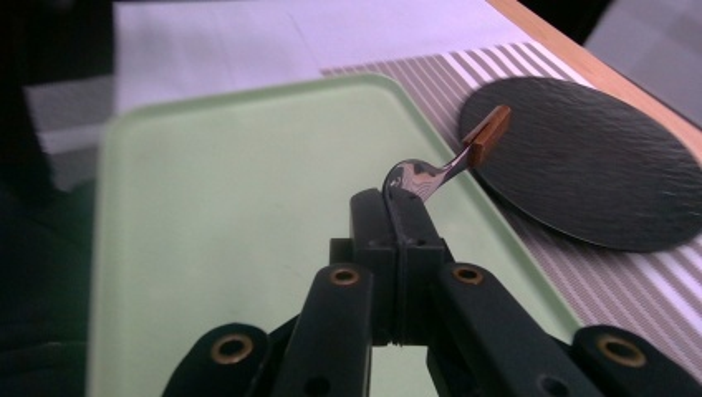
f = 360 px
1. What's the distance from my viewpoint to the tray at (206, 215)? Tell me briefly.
About 10.1 inches from the camera.
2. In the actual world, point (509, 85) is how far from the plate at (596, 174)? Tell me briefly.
About 4.9 inches.
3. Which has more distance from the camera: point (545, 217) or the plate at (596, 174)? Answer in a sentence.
The plate at (596, 174) is further.
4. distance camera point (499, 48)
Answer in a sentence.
It's 17.4 inches away.
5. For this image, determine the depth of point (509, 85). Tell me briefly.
About 14.6 inches from the camera.
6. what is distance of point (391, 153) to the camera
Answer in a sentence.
I'd say 12.3 inches.
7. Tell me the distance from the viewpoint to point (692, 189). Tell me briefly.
Maybe 11.6 inches.
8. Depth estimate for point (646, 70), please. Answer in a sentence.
That's 38.1 inches.
